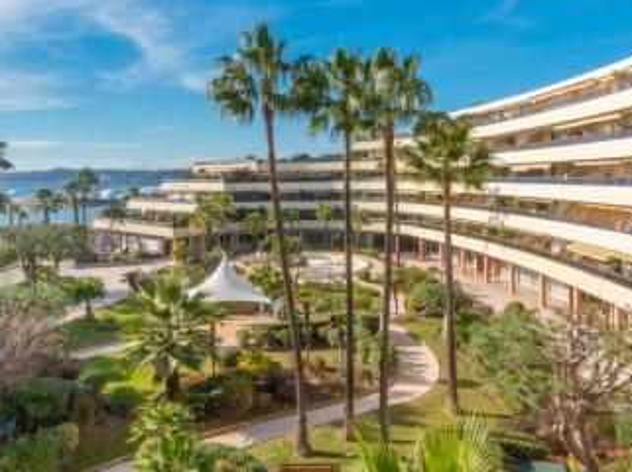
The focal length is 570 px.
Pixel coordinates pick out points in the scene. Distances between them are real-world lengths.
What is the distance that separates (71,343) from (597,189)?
3014 centimetres

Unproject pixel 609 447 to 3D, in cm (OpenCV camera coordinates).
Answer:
(950, 676, 1987)

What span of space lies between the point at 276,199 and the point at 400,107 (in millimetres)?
5371

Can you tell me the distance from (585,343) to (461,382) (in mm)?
11204

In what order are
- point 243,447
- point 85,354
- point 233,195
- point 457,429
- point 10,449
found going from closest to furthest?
point 457,429, point 10,449, point 243,447, point 85,354, point 233,195

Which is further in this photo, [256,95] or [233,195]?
[233,195]

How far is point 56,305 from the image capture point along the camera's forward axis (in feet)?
81.2

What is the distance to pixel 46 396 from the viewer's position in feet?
68.6

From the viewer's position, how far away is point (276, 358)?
2881cm

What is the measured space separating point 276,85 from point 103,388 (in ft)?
49.4

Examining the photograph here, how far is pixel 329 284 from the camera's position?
43.0 meters

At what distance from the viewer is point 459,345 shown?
30.1 meters

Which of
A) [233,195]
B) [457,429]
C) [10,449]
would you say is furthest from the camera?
[233,195]

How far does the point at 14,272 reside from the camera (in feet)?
126

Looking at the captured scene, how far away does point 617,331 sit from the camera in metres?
15.6

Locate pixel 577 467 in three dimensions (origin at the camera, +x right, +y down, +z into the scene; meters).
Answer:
(7.35, 6.42, 17.25)

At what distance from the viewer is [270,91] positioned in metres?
18.5

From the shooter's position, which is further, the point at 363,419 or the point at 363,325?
the point at 363,325

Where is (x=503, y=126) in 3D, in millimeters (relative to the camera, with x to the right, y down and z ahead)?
(14879, -8873, 45539)

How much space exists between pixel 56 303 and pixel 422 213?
43361 mm

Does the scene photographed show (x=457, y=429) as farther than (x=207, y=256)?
No

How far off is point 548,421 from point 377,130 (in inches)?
407

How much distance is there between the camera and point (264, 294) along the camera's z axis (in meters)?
33.6
